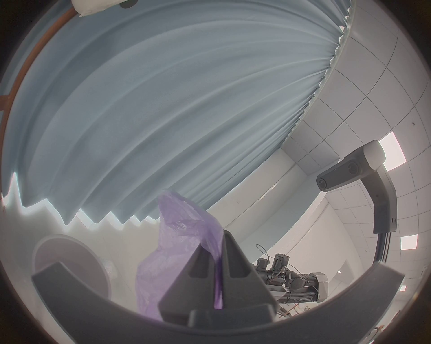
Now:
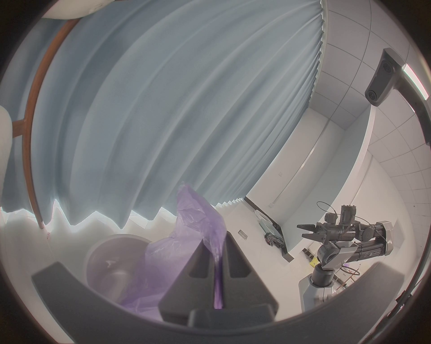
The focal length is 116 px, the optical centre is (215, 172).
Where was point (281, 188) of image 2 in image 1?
[236, 215]
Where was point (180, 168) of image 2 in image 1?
[136, 181]
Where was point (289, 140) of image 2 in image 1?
[255, 172]
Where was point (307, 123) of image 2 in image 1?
[275, 162]
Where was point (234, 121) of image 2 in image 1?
[202, 148]
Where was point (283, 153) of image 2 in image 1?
[246, 183]
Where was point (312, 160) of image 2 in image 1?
[271, 195]
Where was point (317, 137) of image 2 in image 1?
[280, 176]
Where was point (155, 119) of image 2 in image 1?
[121, 132]
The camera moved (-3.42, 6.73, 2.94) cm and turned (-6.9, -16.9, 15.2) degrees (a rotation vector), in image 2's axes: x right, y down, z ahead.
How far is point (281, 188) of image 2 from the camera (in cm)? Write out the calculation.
Match in image 1: (236, 215)
Lens distortion: too large to triangulate
Estimated depth ≈ 224.7 cm
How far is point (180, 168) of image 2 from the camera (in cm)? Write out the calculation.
Match in image 1: (136, 181)
Lens distortion: too large to triangulate
Estimated depth ≈ 48.5 cm
